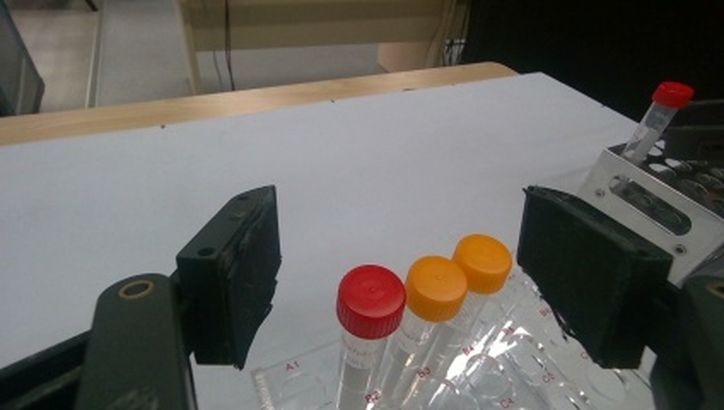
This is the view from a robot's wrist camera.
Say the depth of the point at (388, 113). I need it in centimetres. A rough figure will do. Around 47 centimeters.
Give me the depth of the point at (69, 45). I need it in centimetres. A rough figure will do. Around 222 centimeters.
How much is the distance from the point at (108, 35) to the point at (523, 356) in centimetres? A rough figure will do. Around 305 centimeters.
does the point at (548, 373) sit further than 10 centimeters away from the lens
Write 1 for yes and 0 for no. 1
